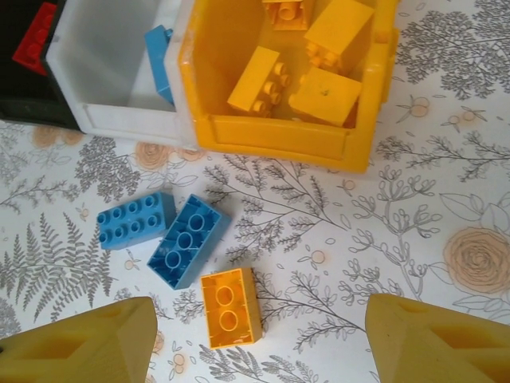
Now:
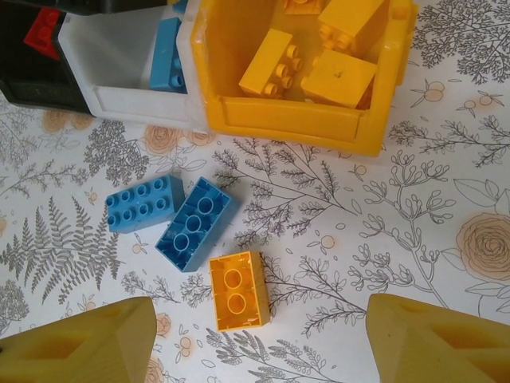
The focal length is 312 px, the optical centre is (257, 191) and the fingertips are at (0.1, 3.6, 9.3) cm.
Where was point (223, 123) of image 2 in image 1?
[212, 141]
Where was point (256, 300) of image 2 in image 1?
[248, 317]
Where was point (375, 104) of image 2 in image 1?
[361, 123]
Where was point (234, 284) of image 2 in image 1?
[226, 301]
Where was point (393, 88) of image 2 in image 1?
[378, 106]
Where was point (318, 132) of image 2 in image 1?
[306, 149]
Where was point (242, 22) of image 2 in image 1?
[230, 41]
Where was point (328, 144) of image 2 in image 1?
[316, 161]
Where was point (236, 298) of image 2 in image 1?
[228, 315]
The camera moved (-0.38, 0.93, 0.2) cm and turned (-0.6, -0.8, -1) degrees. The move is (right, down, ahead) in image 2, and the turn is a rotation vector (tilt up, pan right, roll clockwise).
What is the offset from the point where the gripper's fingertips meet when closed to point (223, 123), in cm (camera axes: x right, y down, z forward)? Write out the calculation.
In image 1: (212, 141)
Lens distortion: small
With the camera's turn undone = (212, 141) rotated by (0.6, 0.8, 1) degrees = (217, 137)
Parallax in y = 137 - 123 = 14 px
Pixels from centre = 137 - 191 = -54 px
Depth = (focal length * move down - pixels from centre * move ahead) / parallax = (312 * 0.93 - (-54) * 0.2) / 14 = (290.16 - (-10.8)) / 14 = 300.96 / 14 = 21.5 cm
Right of the camera = (x - centre x) * depth / focal length = (223 - 257) * 21.5 / 312 = -2.3 cm
Down from the camera = (y - centre y) * depth / focal length = (123 - 191) * 21.5 / 312 = -4.7 cm
From the fingertips = (right, down, depth) - fingertips = (-2.3, -4.7, 21.5) - (0.1, 3.6, 9.3) = (-2.4, -8.3, 12.2) cm
Would closing now pinch that exact spot? no
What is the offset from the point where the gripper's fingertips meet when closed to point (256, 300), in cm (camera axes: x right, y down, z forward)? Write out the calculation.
In image 1: (248, 317)
Lens distortion: small
With the camera's turn undone = (248, 317) rotated by (0.6, 0.8, 1) degrees = (250, 313)
Parallax in y = 313 - 300 = 13 px
Pixels from centre = 313 - 191 = 122 px
Depth = (focal length * move down - pixels from centre * move ahead) / parallax = (312 * 0.93 - 122 * 0.2) / 13 = (290.16 - 24.4) / 13 = 265.76 / 13 = 20.4 cm
Right of the camera = (x - centre x) * depth / focal length = (256 - 257) * 20.4 / 312 = -0.1 cm
Down from the camera = (y - centre y) * depth / focal length = (300 - 191) * 20.4 / 312 = 7.1 cm
From the fingertips = (right, down, depth) - fingertips = (-0.1, 7.1, 20.4) - (0.1, 3.6, 9.3) = (-0.2, 3.5, 11.1) cm
Would closing now pinch that exact spot? no
